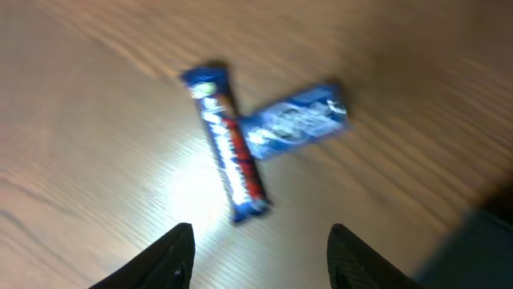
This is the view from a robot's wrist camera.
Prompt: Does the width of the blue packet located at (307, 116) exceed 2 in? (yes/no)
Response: no

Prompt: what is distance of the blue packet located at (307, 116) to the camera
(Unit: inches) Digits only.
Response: 8.0

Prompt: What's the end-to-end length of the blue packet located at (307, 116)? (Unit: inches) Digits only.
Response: 3.2

